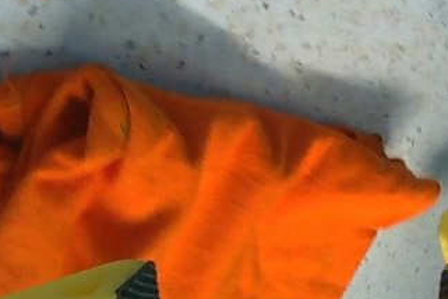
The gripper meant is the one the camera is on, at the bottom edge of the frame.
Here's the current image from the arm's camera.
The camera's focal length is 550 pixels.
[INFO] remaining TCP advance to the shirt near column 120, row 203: 0.063 m
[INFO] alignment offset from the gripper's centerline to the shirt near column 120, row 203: left 0.053 m; down 0.033 m
